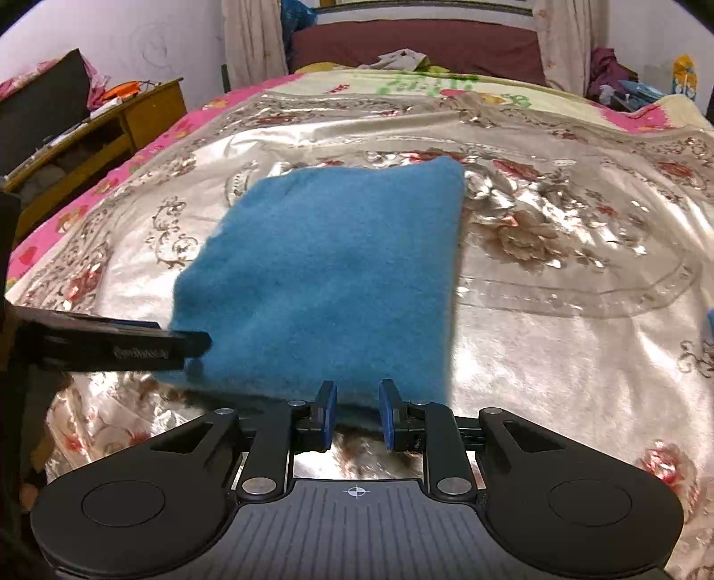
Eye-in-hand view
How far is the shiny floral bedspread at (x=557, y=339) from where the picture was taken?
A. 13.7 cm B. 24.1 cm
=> B
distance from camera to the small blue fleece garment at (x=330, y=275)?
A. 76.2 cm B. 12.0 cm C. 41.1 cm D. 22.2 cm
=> D
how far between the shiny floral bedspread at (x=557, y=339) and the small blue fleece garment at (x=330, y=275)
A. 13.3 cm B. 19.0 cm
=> B
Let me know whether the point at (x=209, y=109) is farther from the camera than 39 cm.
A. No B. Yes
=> B
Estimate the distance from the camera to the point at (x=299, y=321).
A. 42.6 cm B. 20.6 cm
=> B
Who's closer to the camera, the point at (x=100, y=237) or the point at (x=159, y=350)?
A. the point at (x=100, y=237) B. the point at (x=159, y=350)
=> B
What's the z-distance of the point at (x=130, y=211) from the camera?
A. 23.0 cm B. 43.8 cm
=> B
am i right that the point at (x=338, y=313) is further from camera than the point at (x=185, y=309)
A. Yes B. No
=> B
